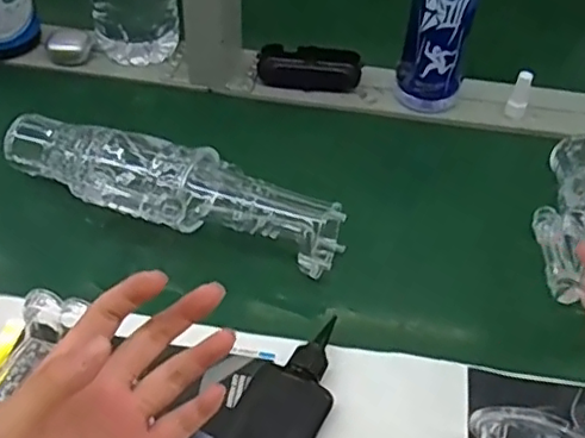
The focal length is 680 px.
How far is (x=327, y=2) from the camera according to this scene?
1.047m

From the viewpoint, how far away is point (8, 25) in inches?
28.61

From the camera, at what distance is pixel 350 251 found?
713 mm

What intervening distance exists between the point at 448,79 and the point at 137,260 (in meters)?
0.352

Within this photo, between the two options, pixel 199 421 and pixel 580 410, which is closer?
pixel 199 421

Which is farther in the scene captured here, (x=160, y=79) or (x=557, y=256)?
(x=160, y=79)

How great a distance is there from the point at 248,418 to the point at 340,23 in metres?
0.758

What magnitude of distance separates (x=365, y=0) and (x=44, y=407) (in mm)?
879

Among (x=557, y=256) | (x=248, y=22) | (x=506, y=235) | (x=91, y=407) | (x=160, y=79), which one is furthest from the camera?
(x=248, y=22)

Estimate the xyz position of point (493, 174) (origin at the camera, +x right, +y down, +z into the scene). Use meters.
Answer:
(0.199, -0.044, 0.672)

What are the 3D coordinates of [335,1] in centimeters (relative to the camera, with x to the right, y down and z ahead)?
(6.6, -33.3, 104.6)

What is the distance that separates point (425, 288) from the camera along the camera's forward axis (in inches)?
26.28

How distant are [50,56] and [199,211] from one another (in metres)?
0.297

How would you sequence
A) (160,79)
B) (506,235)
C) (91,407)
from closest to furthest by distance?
(91,407) < (506,235) < (160,79)

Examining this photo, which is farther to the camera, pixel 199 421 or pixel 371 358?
pixel 371 358

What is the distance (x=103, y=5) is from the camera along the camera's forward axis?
733 mm

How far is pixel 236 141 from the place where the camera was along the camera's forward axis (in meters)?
0.792

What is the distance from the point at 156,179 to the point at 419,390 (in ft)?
0.842

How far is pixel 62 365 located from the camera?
0.294 m

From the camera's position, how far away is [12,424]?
0.294m

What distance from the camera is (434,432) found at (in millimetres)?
454

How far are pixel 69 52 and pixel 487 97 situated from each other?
448 millimetres

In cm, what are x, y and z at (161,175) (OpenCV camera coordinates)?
(-10.3, -3.4, 54.2)
